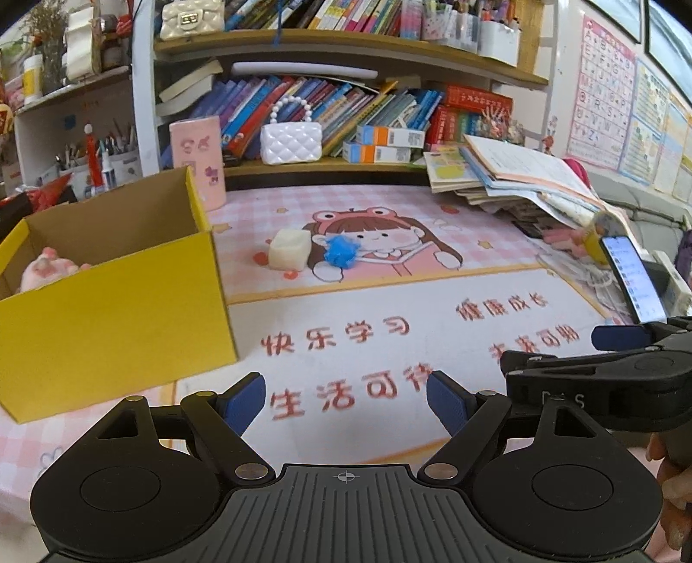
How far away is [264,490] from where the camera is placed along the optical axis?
0.176ft

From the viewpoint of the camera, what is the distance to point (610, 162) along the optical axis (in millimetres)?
1072

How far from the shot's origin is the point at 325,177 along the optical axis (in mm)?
648

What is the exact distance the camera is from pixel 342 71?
1.818 feet

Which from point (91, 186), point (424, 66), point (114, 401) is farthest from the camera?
point (424, 66)

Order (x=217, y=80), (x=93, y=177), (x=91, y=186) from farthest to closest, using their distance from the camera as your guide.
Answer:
(x=91, y=186) → (x=217, y=80) → (x=93, y=177)

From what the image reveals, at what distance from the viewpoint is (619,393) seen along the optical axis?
3.04 inches

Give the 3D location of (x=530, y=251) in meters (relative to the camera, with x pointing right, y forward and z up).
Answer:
(0.291, 0.457, 0.075)

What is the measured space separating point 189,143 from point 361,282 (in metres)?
0.355

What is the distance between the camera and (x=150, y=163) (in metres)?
0.508

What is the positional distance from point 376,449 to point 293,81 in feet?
2.228

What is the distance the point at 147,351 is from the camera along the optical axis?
0.654 feet

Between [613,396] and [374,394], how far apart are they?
0.178 meters

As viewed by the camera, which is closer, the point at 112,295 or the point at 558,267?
the point at 112,295

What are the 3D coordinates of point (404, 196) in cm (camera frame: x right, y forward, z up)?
(11.0, 60.4, 19.9)

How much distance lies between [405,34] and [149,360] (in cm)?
73.3

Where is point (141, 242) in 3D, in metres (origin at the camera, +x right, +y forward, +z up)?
(-0.256, 0.336, 0.069)

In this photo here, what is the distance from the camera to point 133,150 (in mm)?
614

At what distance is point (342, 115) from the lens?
62.6 centimetres

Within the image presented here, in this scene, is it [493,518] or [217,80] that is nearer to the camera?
[493,518]

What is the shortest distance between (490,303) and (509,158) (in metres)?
0.379

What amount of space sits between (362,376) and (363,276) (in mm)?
145

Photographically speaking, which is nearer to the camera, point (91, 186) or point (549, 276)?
point (549, 276)
